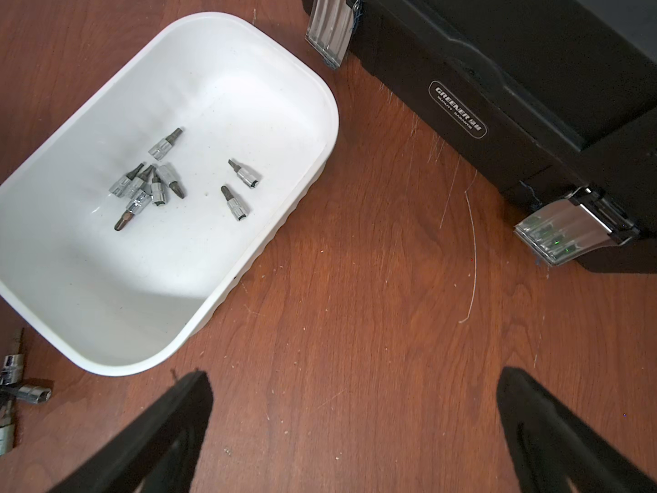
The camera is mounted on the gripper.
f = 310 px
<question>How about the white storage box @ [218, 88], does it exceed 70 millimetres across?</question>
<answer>Yes</answer>
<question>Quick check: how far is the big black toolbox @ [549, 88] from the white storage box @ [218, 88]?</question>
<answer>282 millimetres</answer>
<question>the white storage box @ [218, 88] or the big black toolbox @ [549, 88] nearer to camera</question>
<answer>The big black toolbox</answer>
